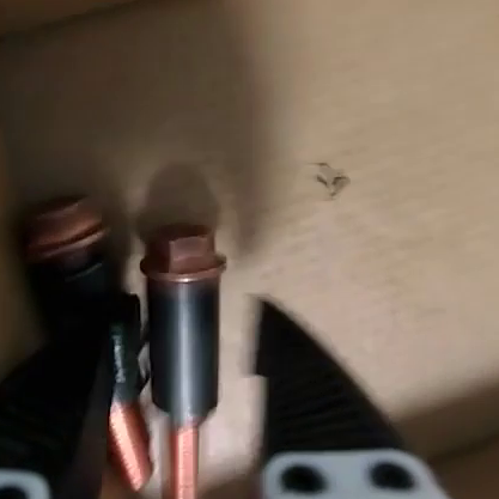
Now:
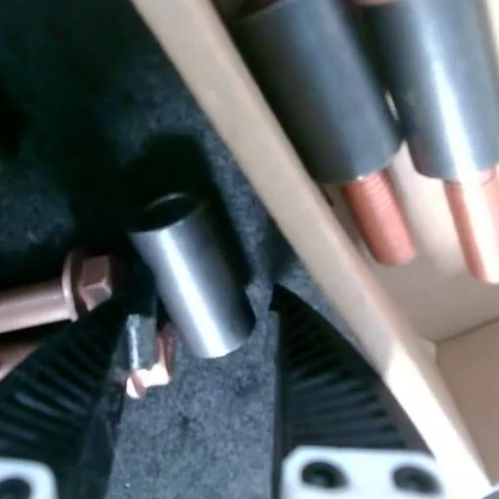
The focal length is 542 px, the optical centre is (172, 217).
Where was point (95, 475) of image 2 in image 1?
on the gripper
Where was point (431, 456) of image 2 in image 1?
on the gripper
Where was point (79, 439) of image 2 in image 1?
on the gripper
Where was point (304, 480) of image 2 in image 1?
on the gripper
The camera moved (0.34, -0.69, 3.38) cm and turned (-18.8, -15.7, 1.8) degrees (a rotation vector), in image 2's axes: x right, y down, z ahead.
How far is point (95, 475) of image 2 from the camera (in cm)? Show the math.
Match in image 1: it moves with the camera, so can't triangulate
Depth by eye ~ 9.2 cm
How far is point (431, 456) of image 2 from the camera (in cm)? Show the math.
Match in image 1: it moves with the camera, so can't triangulate
Depth by eye ~ 8.0 cm
